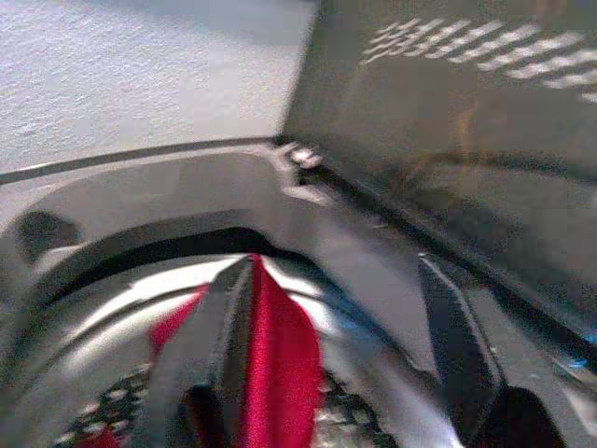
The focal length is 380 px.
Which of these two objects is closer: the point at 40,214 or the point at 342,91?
the point at 40,214

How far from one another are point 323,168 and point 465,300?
0.280m

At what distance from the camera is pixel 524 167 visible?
0.791 feet

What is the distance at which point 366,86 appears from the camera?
325mm

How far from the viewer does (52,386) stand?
0.307 metres

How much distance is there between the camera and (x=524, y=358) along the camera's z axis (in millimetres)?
69

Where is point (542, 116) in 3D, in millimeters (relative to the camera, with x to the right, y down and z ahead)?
(152, -62, 230)

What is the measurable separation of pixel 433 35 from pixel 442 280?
24.6 centimetres

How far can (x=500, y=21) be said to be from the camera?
0.787ft

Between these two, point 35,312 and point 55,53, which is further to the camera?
point 55,53

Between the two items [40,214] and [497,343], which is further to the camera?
[40,214]

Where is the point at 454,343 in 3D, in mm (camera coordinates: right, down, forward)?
(35, 28, 83)

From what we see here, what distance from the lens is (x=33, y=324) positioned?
294 millimetres

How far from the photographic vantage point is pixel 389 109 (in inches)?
12.27

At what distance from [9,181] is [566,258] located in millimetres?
379

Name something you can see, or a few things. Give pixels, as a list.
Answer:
- red garment (276, 373)

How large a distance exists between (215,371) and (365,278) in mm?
262

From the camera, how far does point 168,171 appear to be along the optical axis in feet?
1.105
